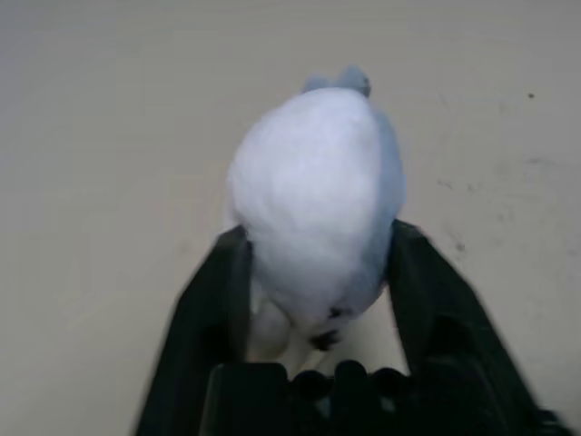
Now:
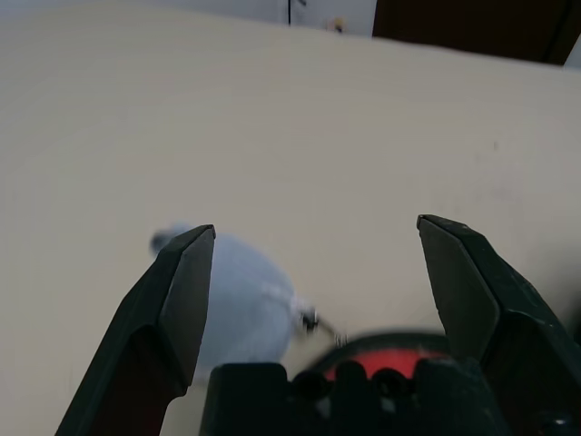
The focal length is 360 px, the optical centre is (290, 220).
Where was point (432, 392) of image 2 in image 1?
on the gripper
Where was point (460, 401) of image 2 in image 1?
on the gripper
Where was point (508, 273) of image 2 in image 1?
on the gripper
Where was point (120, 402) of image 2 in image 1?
on the gripper
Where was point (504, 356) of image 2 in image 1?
on the gripper
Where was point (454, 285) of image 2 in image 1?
on the gripper
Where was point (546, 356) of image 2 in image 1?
on the gripper
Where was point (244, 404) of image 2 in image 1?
on the gripper
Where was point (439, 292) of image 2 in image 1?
on the gripper
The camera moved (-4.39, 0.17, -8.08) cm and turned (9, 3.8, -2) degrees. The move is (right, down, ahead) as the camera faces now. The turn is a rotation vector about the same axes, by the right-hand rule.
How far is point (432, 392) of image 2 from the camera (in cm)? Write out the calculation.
Match in image 1: it moves with the camera, so can't triangulate
Depth by eye ≈ 6.0 cm
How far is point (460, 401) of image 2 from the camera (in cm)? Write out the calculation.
Match in image 1: it moves with the camera, so can't triangulate
Depth by eye ≈ 5.8 cm
